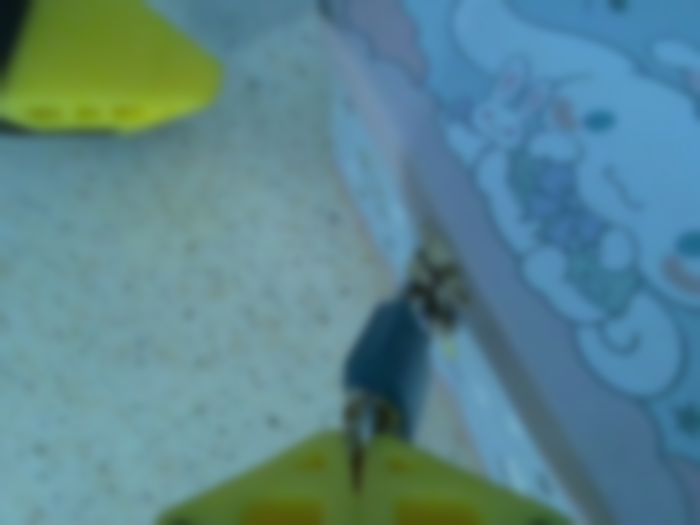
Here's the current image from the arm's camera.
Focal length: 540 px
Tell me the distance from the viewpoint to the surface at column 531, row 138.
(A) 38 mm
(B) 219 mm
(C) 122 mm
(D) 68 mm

C

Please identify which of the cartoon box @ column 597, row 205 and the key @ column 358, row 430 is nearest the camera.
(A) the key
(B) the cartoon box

A

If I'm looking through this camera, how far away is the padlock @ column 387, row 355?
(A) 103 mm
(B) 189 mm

A

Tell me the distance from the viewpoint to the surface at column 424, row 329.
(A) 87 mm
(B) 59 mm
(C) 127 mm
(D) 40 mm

C

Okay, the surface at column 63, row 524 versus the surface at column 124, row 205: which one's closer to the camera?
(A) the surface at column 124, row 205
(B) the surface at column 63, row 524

B

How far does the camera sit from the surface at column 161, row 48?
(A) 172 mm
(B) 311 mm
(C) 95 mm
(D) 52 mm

A

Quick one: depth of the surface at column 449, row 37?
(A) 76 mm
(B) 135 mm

B

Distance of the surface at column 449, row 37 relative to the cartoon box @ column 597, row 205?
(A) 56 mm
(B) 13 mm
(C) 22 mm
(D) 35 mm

A

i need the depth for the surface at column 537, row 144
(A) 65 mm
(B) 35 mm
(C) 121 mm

C

